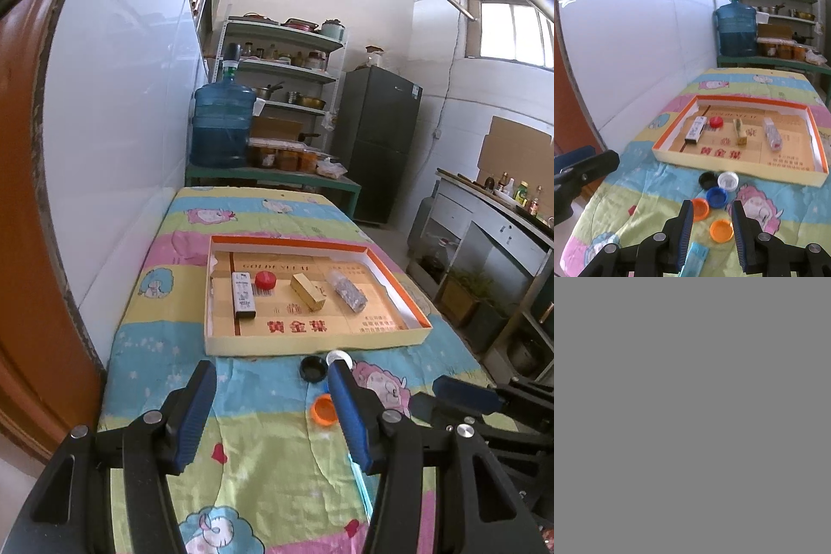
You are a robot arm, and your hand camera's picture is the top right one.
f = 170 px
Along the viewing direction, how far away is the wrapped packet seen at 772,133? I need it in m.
The wrapped packet seen at 772,133 sits about 0.287 metres away.
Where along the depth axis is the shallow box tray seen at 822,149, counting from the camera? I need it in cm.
Close to 22.1 centimetres.
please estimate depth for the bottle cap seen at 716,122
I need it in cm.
Maybe 35.2 centimetres.
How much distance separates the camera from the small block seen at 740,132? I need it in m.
It's about 0.308 metres away.
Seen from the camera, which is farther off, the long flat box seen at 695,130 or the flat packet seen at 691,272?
I'd go with the long flat box.
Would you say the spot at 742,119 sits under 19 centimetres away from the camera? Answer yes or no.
No.
